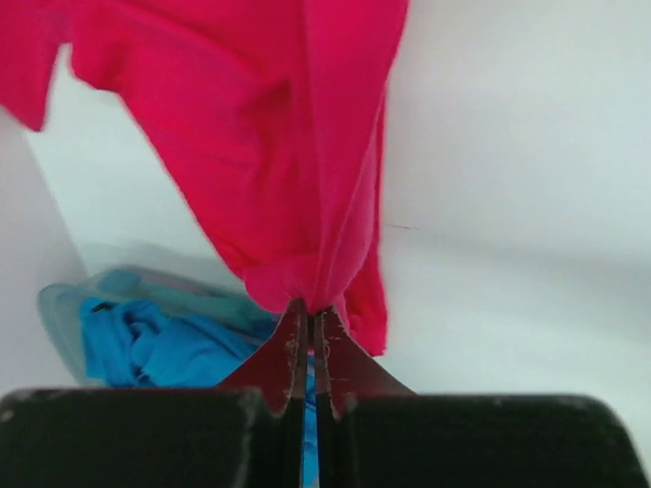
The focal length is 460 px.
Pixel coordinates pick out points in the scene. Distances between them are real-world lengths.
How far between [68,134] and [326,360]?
43.1 centimetres

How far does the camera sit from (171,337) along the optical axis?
348mm

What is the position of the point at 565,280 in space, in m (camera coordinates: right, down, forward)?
(0.166, 0.025, 0.315)

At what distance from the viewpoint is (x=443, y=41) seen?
261 mm

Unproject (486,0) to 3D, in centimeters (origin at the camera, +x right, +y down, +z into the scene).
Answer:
(8.4, -12.8, 24.2)

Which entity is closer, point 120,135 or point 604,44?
point 604,44

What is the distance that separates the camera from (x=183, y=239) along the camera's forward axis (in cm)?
44.5

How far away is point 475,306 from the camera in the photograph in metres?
0.356

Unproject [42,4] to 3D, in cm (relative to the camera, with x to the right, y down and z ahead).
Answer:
(-21.1, -17.9, 33.8)

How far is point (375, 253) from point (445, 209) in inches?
2.57

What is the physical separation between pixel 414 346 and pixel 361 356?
1.068ft

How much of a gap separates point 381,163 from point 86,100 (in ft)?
0.879

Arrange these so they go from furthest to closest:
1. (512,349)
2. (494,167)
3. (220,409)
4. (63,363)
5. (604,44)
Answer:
(63,363), (512,349), (494,167), (604,44), (220,409)

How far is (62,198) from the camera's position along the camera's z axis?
0.486 meters

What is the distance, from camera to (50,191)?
48.8cm

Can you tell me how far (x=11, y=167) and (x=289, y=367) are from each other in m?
0.479

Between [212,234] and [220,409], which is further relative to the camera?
[212,234]

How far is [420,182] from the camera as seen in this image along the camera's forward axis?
316mm

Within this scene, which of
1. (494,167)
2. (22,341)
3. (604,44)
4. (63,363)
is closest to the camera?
(604,44)

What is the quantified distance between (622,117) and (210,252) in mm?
342

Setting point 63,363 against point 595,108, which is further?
point 63,363

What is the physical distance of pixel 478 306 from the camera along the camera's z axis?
356 mm

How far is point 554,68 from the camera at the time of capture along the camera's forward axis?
248 mm
